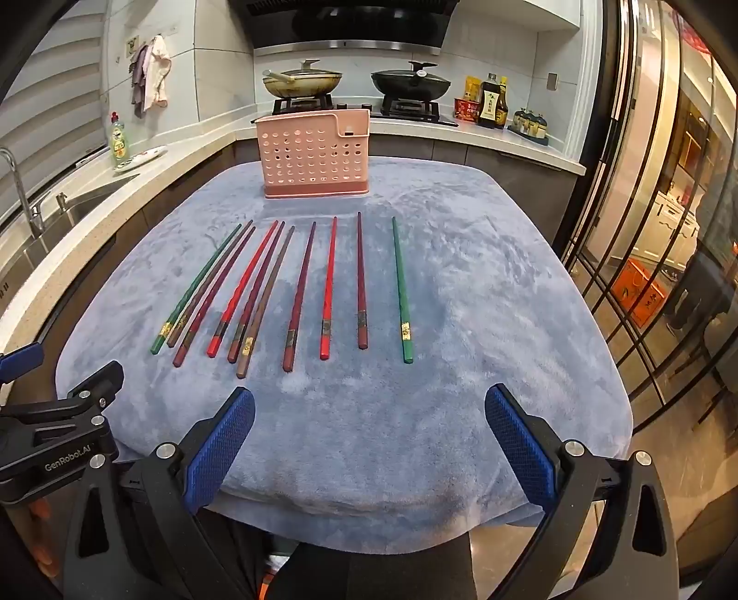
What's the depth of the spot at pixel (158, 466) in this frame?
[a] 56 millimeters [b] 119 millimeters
[a] 56 millimeters
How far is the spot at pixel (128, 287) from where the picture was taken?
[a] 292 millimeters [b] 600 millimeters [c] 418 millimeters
[a] 292 millimeters
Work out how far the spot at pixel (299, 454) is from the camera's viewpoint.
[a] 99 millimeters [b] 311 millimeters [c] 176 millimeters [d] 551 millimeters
[c] 176 millimeters
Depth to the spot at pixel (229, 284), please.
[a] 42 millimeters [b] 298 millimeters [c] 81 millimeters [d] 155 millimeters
[b] 298 millimeters
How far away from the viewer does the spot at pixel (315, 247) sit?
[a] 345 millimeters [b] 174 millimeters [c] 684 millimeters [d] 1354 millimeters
[a] 345 millimeters
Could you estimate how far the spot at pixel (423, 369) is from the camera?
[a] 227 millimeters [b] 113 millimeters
[a] 227 millimeters
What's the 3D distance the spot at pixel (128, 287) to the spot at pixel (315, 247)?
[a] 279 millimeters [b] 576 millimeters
[a] 279 millimeters
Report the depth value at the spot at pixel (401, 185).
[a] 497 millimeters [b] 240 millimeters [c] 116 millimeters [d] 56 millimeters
[a] 497 millimeters
